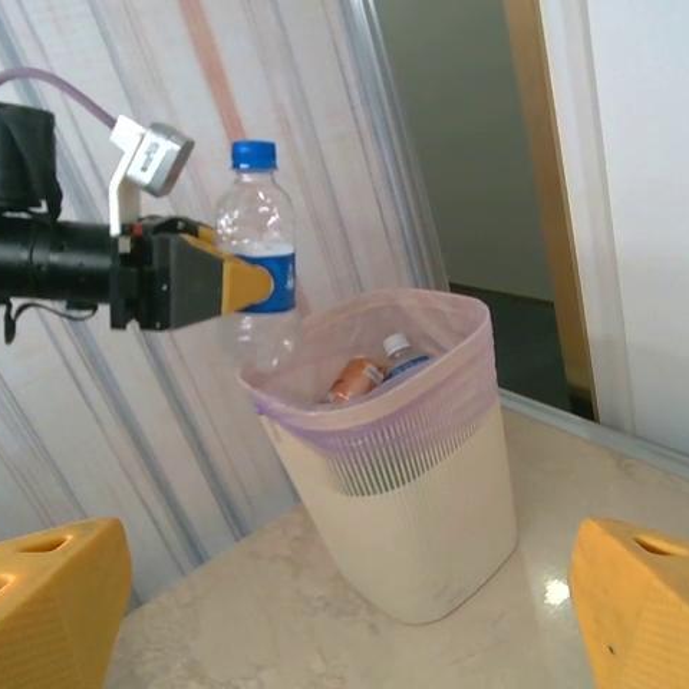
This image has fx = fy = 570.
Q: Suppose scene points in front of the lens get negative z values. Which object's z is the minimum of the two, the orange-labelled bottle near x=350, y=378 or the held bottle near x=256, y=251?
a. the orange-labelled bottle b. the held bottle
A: a.
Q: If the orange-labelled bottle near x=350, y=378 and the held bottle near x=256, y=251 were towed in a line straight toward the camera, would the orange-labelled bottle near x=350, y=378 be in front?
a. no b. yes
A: a.
